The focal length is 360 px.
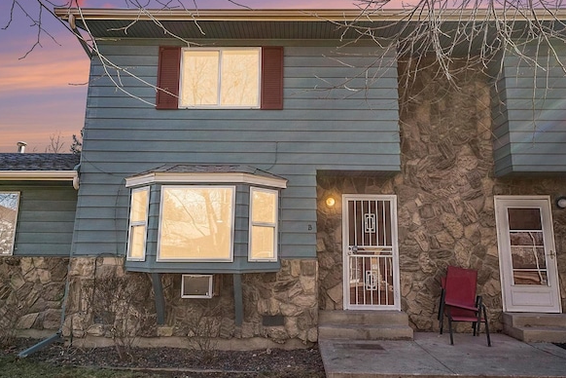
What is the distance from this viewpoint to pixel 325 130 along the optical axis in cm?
561

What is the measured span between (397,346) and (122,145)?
4958mm

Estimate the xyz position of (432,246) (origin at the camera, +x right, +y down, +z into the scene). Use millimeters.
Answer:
(2428, 941, 5800)

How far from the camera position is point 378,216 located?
595cm

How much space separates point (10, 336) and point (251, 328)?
3.49 m

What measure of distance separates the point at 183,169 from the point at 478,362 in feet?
14.7

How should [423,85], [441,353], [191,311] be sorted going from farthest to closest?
[423,85] > [191,311] > [441,353]

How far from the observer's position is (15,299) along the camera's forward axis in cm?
582

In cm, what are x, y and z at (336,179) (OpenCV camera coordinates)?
(89, -15, 605)

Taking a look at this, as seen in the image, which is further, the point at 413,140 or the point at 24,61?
the point at 413,140

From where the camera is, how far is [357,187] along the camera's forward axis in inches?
237

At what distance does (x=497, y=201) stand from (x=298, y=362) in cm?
416

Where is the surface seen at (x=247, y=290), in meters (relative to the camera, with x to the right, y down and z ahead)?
(-0.52, 1.49, 5.28)

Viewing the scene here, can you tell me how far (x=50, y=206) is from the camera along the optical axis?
6.15 m

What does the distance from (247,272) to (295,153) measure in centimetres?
192

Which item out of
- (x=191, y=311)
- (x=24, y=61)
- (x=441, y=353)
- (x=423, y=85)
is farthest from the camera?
(x=423, y=85)

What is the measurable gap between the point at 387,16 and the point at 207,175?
3522mm

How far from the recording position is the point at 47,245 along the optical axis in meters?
6.06

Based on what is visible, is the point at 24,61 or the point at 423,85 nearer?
the point at 24,61

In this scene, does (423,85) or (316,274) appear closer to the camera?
(316,274)

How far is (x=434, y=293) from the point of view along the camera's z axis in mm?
5651

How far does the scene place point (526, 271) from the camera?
5754mm

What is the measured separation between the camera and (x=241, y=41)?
5.85 meters
